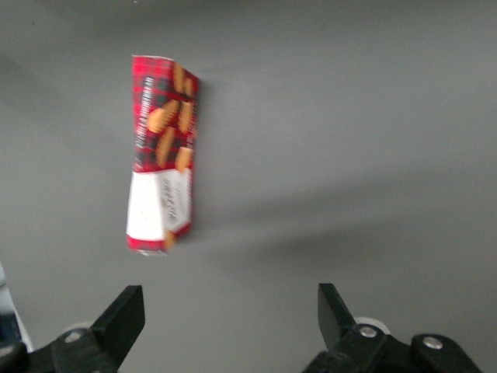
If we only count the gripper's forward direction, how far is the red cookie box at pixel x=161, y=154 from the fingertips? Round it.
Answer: About 19 cm, forward only.
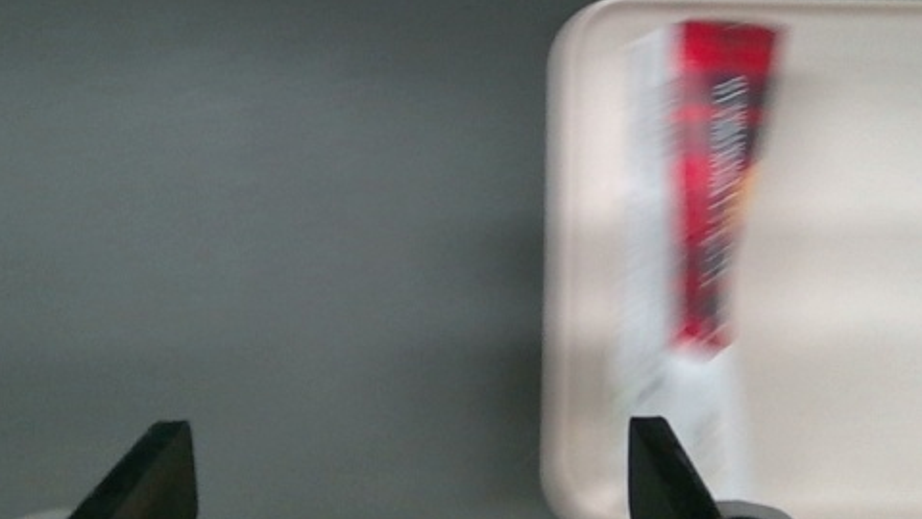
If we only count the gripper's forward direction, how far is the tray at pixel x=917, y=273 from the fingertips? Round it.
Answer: About 21 cm, forward only.
